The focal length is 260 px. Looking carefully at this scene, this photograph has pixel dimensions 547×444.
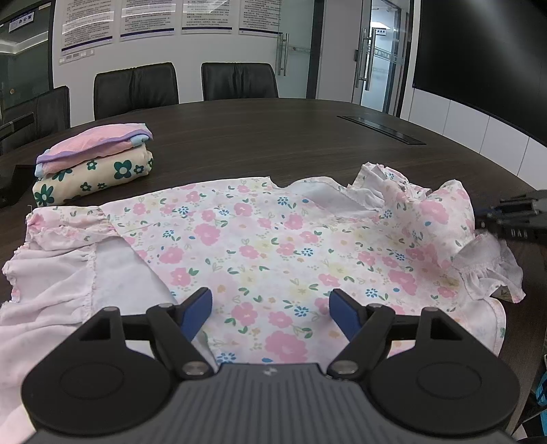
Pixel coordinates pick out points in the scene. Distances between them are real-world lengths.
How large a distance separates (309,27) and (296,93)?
1.07 meters

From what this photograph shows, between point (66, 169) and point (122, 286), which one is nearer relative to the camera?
point (122, 286)

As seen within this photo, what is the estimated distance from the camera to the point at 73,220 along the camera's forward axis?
0.19 metres

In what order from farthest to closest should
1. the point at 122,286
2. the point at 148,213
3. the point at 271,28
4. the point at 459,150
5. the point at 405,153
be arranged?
the point at 271,28
the point at 459,150
the point at 405,153
the point at 148,213
the point at 122,286

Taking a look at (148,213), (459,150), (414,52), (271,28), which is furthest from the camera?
(271,28)

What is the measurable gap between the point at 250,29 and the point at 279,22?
45.5 cm

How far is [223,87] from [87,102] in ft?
6.32

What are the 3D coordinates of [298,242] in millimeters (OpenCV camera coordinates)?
(23, 9, 221)

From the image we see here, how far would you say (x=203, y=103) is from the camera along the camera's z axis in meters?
0.88

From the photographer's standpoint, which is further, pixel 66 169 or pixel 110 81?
pixel 110 81

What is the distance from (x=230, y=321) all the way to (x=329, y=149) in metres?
0.40

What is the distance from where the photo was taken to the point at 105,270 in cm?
17.4

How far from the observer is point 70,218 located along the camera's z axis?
0.621 feet

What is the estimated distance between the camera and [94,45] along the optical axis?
170.5 cm

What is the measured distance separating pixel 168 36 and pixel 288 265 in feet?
10.36

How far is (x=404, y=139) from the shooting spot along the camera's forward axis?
0.64 metres

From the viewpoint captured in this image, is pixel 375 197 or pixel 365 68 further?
pixel 365 68

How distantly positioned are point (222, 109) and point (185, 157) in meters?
0.48

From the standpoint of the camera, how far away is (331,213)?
255 millimetres

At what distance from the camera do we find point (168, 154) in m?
0.40

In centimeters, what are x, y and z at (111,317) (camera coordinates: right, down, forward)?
(-5.9, 3.1, 7.8)

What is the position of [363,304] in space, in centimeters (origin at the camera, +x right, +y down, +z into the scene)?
(6.4, 5.1, 16.9)

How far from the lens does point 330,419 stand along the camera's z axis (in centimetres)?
4.3
